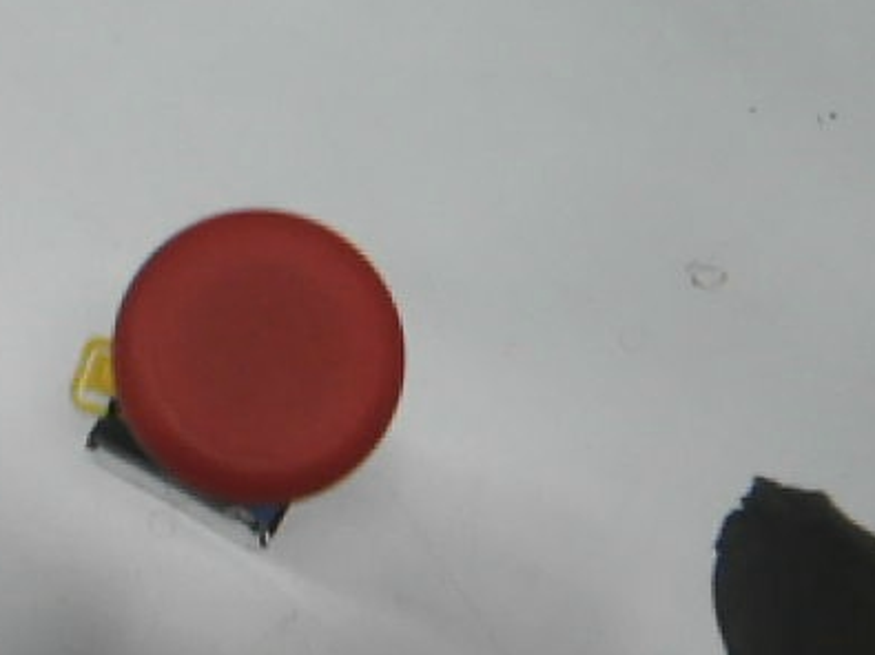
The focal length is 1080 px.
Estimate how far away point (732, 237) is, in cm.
24.3
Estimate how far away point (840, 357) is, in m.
0.24
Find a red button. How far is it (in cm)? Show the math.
Location: (260, 348)
Endpoints: (258, 211), (258, 503)
Span in the image = 503 - 211 = 292 px
Actual span: about 3.8 cm
Depth = focal length * actual span / span in the image = 1080 * 3.8 / 292 = 14.1 cm
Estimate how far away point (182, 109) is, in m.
0.23
